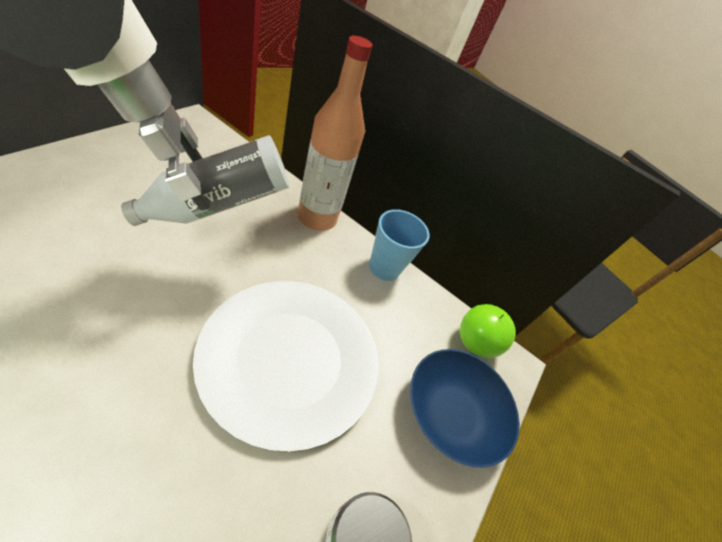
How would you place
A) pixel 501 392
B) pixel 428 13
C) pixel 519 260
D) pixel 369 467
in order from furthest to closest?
pixel 428 13 > pixel 519 260 > pixel 501 392 > pixel 369 467

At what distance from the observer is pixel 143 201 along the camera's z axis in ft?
1.423

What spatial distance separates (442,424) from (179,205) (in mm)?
427

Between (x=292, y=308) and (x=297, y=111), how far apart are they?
0.730 m

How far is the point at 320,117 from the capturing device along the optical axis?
0.533m

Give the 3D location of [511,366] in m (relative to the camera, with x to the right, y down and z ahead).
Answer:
(0.239, 0.151, 0.597)

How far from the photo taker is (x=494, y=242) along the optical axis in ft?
2.979

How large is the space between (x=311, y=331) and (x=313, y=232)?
20.2 centimetres

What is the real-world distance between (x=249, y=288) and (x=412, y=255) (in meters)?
0.250

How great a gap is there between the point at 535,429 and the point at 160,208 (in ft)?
5.241

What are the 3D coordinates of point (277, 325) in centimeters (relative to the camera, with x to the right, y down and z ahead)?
(-11.7, 7.7, 52.6)

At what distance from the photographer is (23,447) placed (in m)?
0.372

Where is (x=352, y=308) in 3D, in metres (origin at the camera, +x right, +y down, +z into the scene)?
(-0.013, 0.056, 0.566)

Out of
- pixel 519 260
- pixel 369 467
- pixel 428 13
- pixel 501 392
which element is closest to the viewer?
pixel 369 467

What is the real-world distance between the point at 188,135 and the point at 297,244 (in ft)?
0.820

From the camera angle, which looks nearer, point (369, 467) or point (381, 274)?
point (369, 467)

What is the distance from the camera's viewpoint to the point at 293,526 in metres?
0.391

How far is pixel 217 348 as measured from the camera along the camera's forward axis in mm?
476

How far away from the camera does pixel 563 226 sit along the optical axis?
791 millimetres

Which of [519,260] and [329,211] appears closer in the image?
[329,211]

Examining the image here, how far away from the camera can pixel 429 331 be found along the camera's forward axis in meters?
0.597

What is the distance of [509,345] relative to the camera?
551 mm
